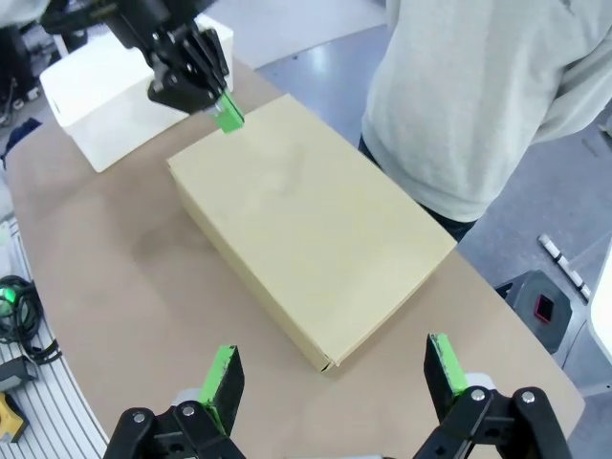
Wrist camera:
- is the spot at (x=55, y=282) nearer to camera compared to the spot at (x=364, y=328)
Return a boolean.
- false
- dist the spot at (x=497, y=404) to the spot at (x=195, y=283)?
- 46.4 cm
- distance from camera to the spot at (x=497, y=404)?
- 8.0 cm
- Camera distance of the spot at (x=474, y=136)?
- 49.9 cm
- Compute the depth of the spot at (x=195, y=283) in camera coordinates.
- 49.0 cm
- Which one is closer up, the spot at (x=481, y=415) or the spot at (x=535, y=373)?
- the spot at (x=481, y=415)
